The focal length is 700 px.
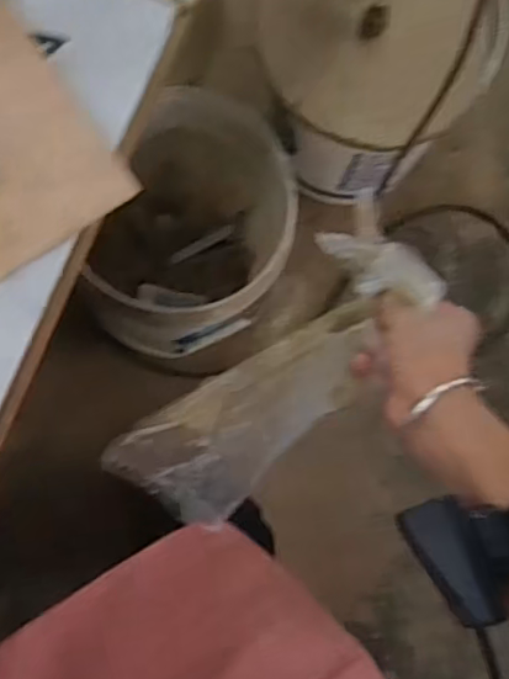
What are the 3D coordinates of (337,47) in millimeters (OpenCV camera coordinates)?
(100, -379, 1017)

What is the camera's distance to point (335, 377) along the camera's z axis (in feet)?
1.70

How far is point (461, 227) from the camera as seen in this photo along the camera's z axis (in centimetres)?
131.7

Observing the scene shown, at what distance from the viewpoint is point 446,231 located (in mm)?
1239

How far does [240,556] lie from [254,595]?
0.04 metres

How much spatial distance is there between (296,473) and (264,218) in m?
0.41

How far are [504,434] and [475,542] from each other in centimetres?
8.3

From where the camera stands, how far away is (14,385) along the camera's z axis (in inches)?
15.06

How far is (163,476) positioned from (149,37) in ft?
0.99

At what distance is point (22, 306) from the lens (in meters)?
0.39

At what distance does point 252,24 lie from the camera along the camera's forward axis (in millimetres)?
986

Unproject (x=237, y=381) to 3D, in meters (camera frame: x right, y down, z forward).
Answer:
(-0.015, 0.035, 0.532)

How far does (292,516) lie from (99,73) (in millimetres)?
858

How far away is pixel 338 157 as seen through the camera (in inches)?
46.31

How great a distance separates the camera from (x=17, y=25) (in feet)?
1.45

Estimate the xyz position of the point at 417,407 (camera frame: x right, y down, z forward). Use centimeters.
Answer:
(9.9, 4.6, 45.4)

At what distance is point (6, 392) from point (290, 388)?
0.724 feet

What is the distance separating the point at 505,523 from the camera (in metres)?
0.39
